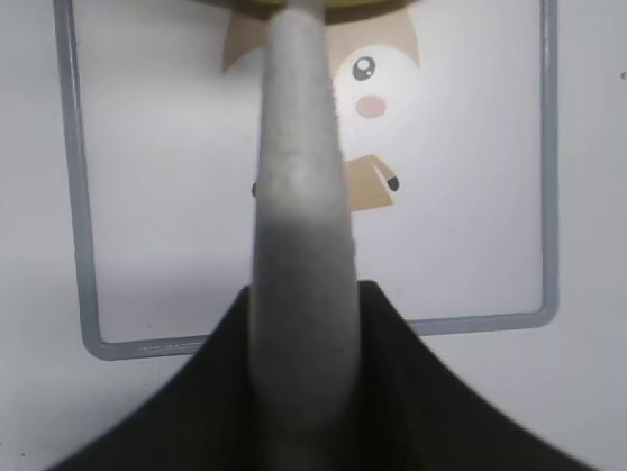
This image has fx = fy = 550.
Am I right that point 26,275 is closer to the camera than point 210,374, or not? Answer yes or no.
No
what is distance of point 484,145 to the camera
0.251 m
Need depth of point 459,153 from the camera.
0.251 m
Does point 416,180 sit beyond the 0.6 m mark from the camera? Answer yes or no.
No
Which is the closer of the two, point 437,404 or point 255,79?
Point 437,404
